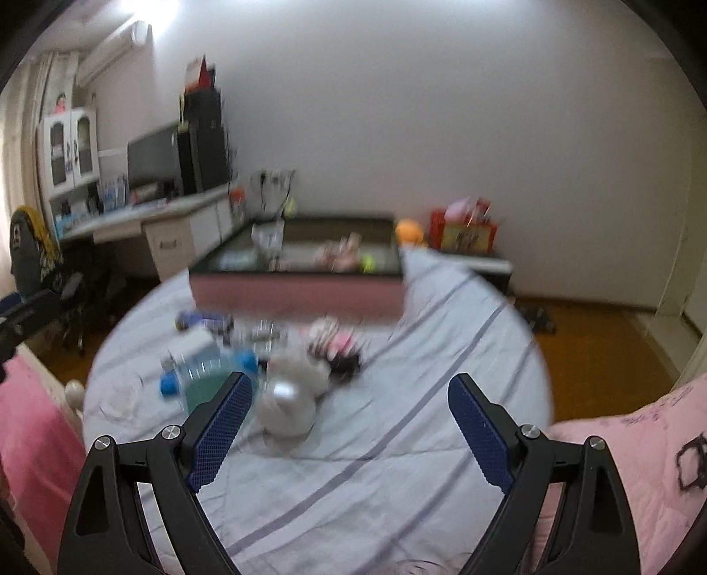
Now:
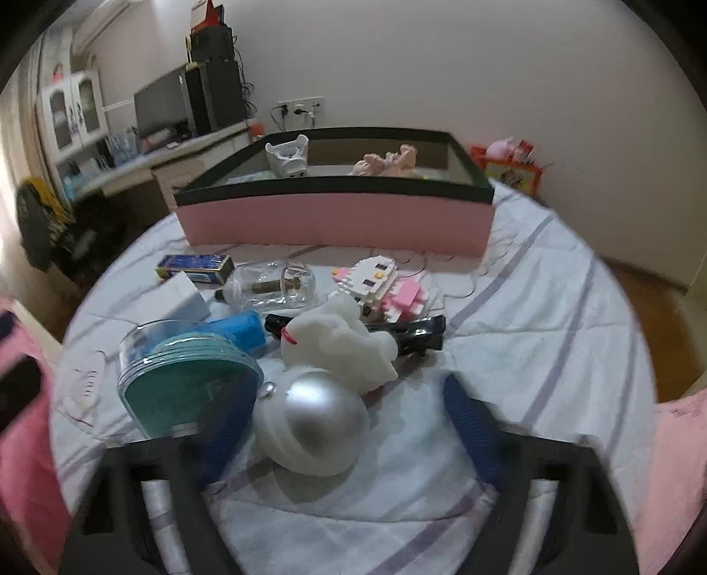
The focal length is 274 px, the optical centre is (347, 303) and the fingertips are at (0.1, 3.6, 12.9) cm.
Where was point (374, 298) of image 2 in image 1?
[321, 345]
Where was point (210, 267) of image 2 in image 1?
[217, 323]
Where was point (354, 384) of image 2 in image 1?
[308, 385]
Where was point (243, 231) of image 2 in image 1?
[237, 298]
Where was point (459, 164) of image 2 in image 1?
[394, 248]
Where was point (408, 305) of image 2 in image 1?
[341, 349]
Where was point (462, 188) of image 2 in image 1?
[382, 275]
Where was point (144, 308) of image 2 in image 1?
[175, 347]
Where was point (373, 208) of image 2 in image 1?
[325, 288]
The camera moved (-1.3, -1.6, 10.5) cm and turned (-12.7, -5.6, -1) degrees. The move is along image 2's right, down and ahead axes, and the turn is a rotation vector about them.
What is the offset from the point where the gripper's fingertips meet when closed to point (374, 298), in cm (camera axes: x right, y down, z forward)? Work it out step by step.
In image 1: (321, 345)
Lens distortion: too large to triangulate
Depth by eye: about 14.0 cm
Right of the camera = (x - centre x) * depth / focal length = (374 - 347) * 14.0 / 274 = 1.4 cm
Down from the camera = (y - centre y) * depth / focal length = (298 - 303) * 14.0 / 274 = -0.3 cm
From the fingertips = (right, down, depth) - fingertips = (1.4, -0.3, 14.0) - (0.1, 3.6, 12.9) = (1.3, -3.9, 1.1) cm
Is that point where the fingertips would close? no
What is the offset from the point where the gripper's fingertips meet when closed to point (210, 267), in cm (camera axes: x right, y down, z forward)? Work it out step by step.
In image 1: (217, 323)
Lens distortion: small
With the camera's turn undone = (217, 323) rotated by (12.7, 5.6, 1) degrees = (248, 260)
Shift in x = 248 - 210 = 38 px
Pixels from centre = 248 - 347 = -99 px
Depth = (focal length * move right - pixels from centre * move ahead) / shift = (274 * (-1.3) - (-99) * 10.5) / 38 = (-356.2 - (-1039.5)) / 38 = 683.3 / 38 = 18.0 cm
Right of the camera: about -10.0 cm
Down from the camera: about -2.6 cm
From the fingertips = (right, down, depth) - fingertips = (-10.0, -2.6, 18.0) - (0.1, 3.6, 12.9) = (-10.1, -6.2, 5.1) cm
Is that point where the fingertips would close? no
